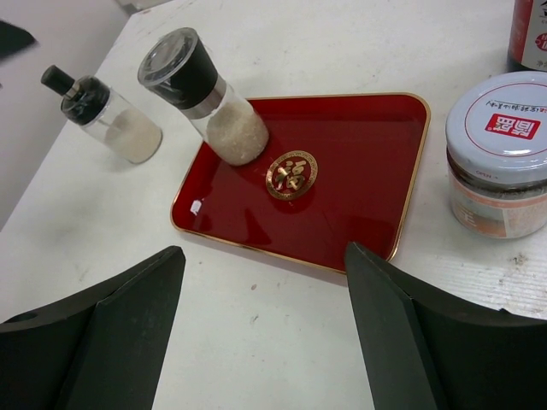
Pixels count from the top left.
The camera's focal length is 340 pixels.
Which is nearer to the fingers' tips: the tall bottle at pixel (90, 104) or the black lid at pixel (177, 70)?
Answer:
The black lid.
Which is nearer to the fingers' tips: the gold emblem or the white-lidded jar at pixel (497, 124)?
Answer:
The white-lidded jar.
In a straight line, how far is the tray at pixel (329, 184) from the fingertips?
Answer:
Around 6.7 inches.
